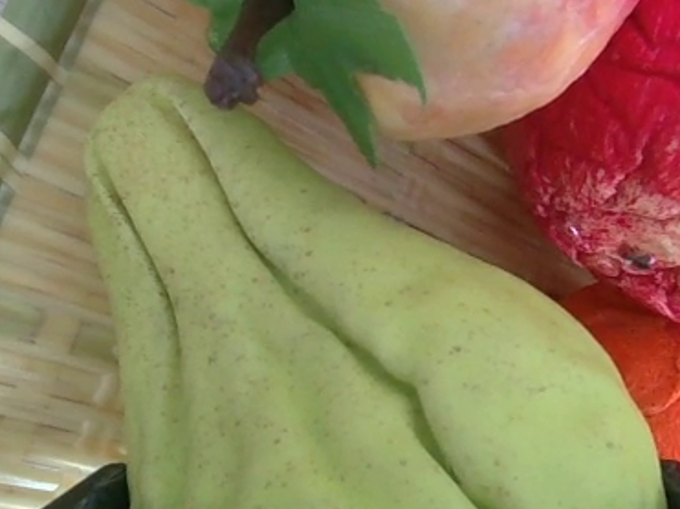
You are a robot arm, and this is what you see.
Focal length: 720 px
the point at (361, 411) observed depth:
7.3 cm
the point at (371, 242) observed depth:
8.3 cm
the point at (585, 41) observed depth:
7.7 cm
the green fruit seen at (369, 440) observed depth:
7.2 cm
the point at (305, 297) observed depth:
8.1 cm
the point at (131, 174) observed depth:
9.0 cm
